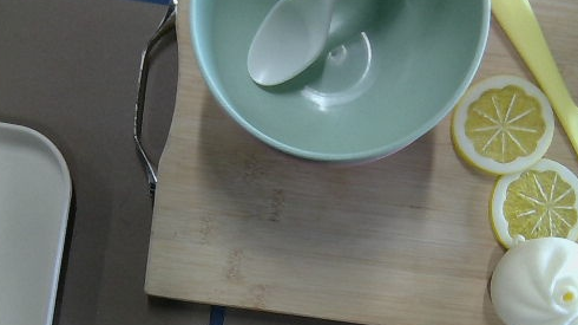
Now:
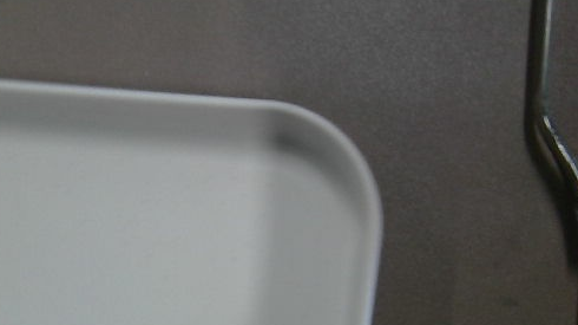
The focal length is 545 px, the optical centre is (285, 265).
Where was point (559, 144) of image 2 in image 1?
[142, 153]
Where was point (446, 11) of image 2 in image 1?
[99, 85]
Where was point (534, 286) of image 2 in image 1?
[132, 215]
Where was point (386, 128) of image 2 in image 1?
[69, 139]
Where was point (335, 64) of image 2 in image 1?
[47, 106]
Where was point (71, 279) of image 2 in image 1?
out of view
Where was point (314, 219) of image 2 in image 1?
[37, 179]
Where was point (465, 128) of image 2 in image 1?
[105, 142]
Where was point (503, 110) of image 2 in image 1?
[122, 135]
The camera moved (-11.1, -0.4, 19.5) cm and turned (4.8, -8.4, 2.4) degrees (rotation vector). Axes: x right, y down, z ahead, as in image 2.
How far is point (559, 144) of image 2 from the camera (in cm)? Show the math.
Match in image 1: (142, 153)
Lens distortion: small
With the camera's turn undone = (142, 153) rotated by (-4.8, 8.4, -2.4) degrees = (223, 207)
Parallax in x = 223 - 559 = -336 px
Pixels from centre = 223 - 285 = -62 px
Depth = (focal length * move right - pixels from centre * move ahead) / parallax = (545 * (-11.1) - (-62) * 19.5) / (-336) = (-6049.5 - (-1209)) / (-336) = -4840.5 / (-336) = 14.4 cm
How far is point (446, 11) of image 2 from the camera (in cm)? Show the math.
Match in image 1: (99, 85)
Lens distortion: small
With the camera's turn undone = (99, 85) rotated by (-4.8, 8.4, -2.4) degrees = (182, 146)
Parallax in x = 182 - 446 = -264 px
Pixels from centre = 182 - 285 = -103 px
Depth = (focal length * move right - pixels from centre * move ahead) / parallax = (545 * (-11.1) - (-103) * 19.5) / (-264) = (-6049.5 - (-2008.5)) / (-264) = -4041 / (-264) = 15.3 cm
